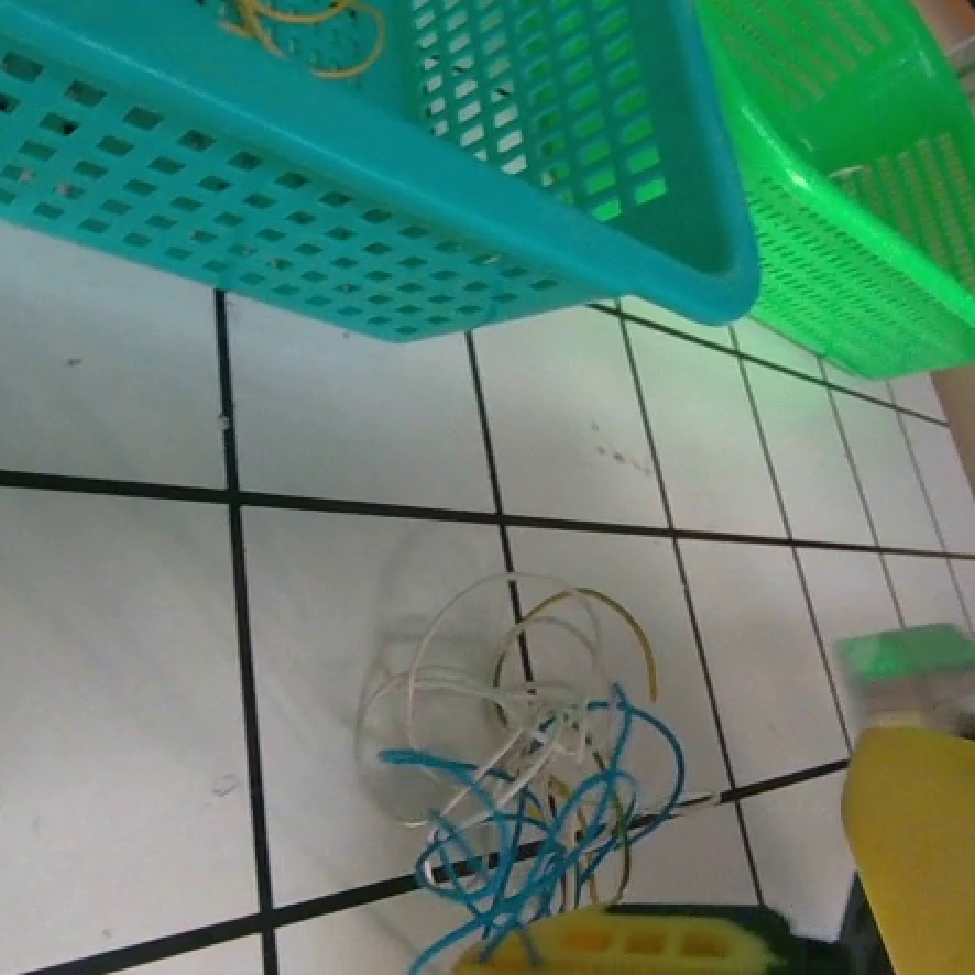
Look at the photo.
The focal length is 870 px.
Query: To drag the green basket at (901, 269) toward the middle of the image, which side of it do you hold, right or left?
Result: left
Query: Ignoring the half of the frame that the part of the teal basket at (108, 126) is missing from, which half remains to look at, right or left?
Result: left
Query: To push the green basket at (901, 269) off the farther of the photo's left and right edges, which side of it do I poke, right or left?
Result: right
